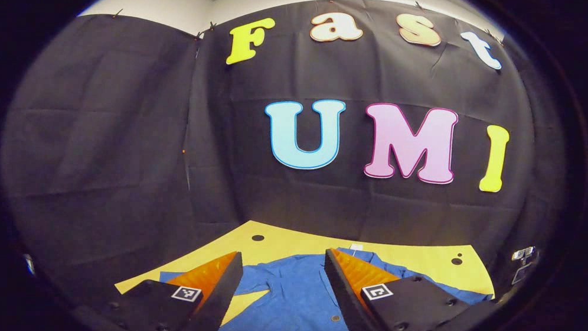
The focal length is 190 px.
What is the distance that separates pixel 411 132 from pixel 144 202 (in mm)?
1195

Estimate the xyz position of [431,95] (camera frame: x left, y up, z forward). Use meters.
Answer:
(-0.505, 0.295, 0.510)

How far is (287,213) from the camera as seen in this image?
862 millimetres

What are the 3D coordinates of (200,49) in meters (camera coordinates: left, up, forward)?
(0.542, 0.801, 0.831)

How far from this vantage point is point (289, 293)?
15.80 inches

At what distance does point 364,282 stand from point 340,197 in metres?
0.68

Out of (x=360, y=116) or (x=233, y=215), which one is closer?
(x=360, y=116)

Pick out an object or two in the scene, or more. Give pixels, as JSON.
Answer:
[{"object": "blue garment", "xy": [293, 305]}]

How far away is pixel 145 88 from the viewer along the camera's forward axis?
0.64m

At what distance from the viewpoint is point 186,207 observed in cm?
90.4

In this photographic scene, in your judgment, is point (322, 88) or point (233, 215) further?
point (233, 215)

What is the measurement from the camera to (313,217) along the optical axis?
0.81m

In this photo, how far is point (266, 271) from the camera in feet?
1.64

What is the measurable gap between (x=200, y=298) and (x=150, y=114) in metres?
0.98

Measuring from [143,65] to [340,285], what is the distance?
113.0 cm

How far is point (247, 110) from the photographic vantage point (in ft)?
2.73

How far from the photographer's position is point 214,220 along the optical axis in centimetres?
97.0
